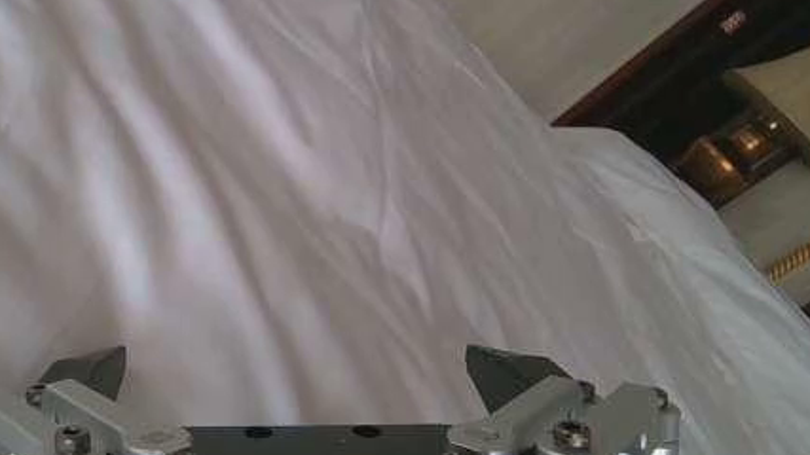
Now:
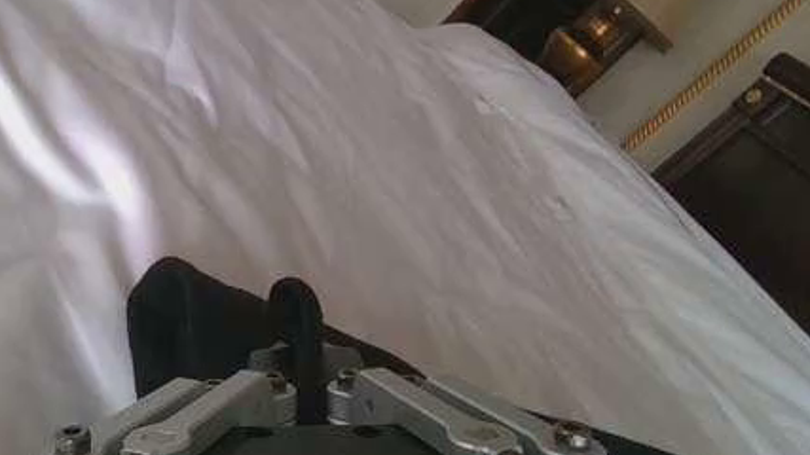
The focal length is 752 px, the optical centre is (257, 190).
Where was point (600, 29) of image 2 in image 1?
[750, 143]
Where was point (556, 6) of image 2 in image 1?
[698, 111]
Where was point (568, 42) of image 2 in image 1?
[712, 153]
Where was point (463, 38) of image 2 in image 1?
[607, 146]
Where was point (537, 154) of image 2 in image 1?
[692, 293]
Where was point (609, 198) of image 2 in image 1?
[779, 358]
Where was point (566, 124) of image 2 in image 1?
[725, 260]
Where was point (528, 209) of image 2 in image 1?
[702, 378]
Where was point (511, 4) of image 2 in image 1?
[645, 99]
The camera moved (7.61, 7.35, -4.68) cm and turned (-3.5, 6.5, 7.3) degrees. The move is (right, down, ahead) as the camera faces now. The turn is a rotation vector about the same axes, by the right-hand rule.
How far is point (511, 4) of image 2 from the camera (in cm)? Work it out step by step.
In image 1: (645, 99)
Lens distortion: small
Corrected for the turn = (645, 99) rotated by (3.5, -6.5, -7.3) degrees = (530, 16)
Parallax in x = 530 − 511 = 19 px
Pixels from centre = 530 − 257 = 273 px
Depth = (focal length × move right − pixels from centre × move ahead) ÷ parallax = (752 × 7.61 − 273 × (-4.68)) ÷ 19 = (5722.72 − (-1277.64)) ÷ 19 = 7000.36 ÷ 19 = 368.4 cm
